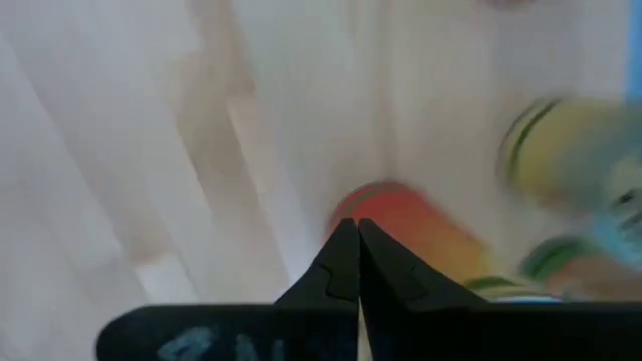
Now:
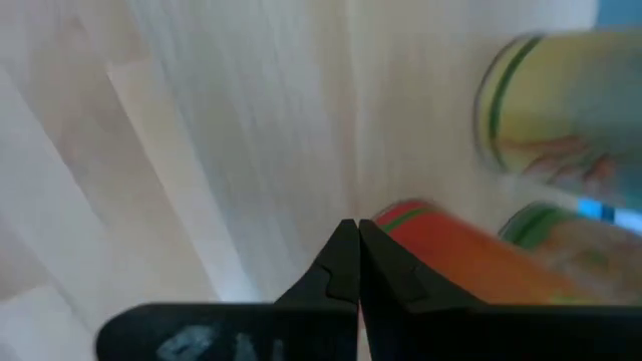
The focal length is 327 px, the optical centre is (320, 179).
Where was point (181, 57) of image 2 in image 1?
[284, 122]
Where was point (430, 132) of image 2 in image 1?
[459, 172]
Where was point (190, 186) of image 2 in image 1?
[276, 191]
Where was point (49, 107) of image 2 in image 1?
[188, 129]
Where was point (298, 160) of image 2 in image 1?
[354, 188]
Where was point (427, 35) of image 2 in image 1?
[458, 101]
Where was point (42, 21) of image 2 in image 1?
[191, 71]
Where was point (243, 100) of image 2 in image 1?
[319, 147]
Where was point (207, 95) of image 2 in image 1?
[297, 144]
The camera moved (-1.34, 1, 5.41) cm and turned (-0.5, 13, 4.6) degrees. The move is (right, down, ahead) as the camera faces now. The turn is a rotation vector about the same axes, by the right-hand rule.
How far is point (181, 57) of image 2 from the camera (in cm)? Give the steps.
Same point in image 1: (284, 122)
Lens distortion: small
With the camera's turn undone = (284, 122) rotated by (0.5, -13, -4.6) degrees = (201, 122)
Disparity in y = 122 − 57 = 65 px
Pixels from centre = 122 − 179 = -57 px
Depth = (focal length × move down − pixels from centre × move ahead) ÷ disparity = (327 × 1 − (-57) × 5.41) ÷ 65 = (327 − (-308.37)) ÷ 65 = 635.37 ÷ 65 = 9.8 cm
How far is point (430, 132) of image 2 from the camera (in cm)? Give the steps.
Same point in image 1: (459, 172)
Lens distortion: small
With the camera's turn undone = (459, 172) rotated by (0.5, -13, -4.6) degrees = (377, 162)
Disparity in x = 377 − 430 = -53 px
Pixels from centre = 377 − 320 = 57 px
Depth = (focal length × move right − pixels from centre × move ahead) ÷ disparity = (327 × (-1.34) − 57 × 5.41) ÷ (-53) = (-438.18 − 308.37) ÷ (-53) = -746.55 ÷ (-53) = 14.1 cm
